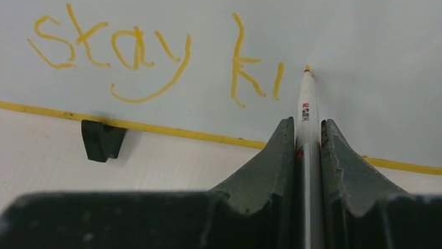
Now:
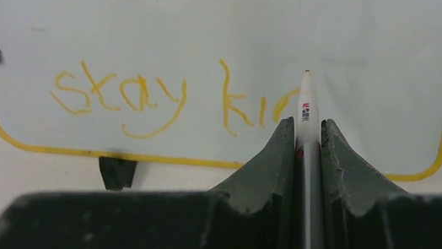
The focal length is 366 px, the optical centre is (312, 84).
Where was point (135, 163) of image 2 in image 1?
[124, 130]
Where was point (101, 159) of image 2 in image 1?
[84, 123]
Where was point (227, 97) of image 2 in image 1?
[237, 60]
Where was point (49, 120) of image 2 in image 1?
[26, 73]
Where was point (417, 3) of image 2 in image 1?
out of view
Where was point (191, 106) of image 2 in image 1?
[193, 68]
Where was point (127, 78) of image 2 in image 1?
[121, 29]
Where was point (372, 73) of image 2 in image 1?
[413, 44]
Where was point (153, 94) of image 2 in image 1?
[151, 51]
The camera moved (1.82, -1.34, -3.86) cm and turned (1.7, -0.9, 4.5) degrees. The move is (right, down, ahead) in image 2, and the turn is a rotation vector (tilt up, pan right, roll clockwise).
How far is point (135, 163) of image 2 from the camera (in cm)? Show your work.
In image 1: (124, 130)
Lens distortion: small
Corrected for the turn = (124, 130) rotated by (-1.7, 0.9, -4.5) degrees = (135, 155)
Disparity in y = 155 - 163 = -8 px, too small to triangulate
Estimated depth ≈ 31.2 cm
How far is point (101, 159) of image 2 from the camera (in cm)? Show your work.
In image 1: (84, 123)
Lens distortion: small
Corrected for the turn = (84, 123) rotated by (-1.7, 0.9, -4.5) degrees = (95, 151)
Disparity in y = 151 - 159 = -8 px, too small to triangulate
Estimated depth ≈ 28.3 cm
